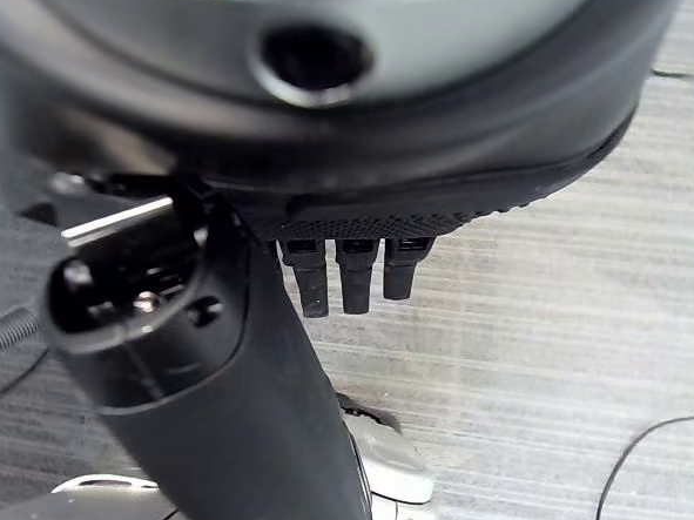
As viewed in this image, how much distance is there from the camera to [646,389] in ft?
1.813

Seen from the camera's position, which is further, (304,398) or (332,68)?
(304,398)

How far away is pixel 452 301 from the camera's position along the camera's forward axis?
0.617m

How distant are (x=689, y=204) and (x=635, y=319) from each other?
215 millimetres

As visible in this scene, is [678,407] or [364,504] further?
[678,407]

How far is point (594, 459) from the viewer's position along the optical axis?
1.787 ft

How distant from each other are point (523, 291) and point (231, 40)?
0.646 m

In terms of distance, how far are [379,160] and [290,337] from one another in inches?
1.47

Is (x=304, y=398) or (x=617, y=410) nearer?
(x=304, y=398)

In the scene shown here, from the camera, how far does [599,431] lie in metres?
0.551

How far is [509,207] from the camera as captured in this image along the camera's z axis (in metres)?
0.075

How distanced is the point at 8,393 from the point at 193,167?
86.9 cm

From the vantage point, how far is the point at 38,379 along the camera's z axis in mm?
627

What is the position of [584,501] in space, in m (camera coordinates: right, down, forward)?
(0.373, 0.381, 0.536)

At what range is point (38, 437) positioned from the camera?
2.000ft

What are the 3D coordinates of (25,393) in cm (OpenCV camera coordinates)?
(-58.3, 24.3, 62.5)

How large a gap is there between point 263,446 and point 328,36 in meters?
0.066

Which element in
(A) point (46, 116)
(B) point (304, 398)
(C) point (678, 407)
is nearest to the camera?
(A) point (46, 116)

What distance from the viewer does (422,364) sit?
606 millimetres

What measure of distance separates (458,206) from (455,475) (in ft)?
2.090

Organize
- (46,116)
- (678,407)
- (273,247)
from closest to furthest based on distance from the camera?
(46,116) → (273,247) → (678,407)

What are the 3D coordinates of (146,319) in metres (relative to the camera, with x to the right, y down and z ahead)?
(-0.027, 0.008, 0.047)

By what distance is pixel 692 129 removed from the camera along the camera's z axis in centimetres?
61.3
